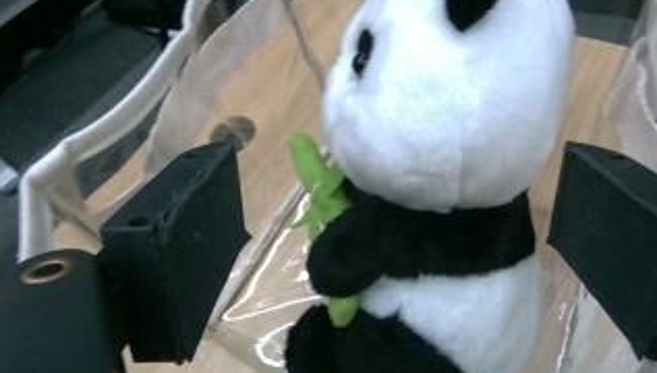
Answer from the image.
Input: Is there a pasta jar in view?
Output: No.
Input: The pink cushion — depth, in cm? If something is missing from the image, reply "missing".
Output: missing
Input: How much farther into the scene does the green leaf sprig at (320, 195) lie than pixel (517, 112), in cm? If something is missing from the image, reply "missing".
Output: 9.7 centimetres.
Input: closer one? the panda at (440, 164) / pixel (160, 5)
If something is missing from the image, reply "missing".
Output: The panda at (440, 164).
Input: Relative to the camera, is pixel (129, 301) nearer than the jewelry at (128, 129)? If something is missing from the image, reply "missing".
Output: missing
